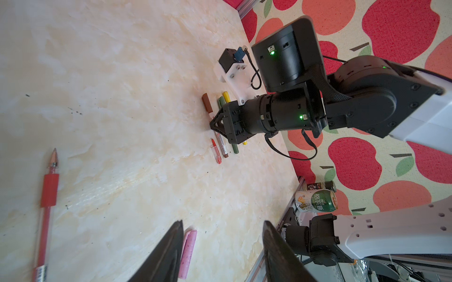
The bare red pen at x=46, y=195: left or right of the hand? left
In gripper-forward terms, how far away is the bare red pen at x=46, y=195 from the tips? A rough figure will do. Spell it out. six centimetres
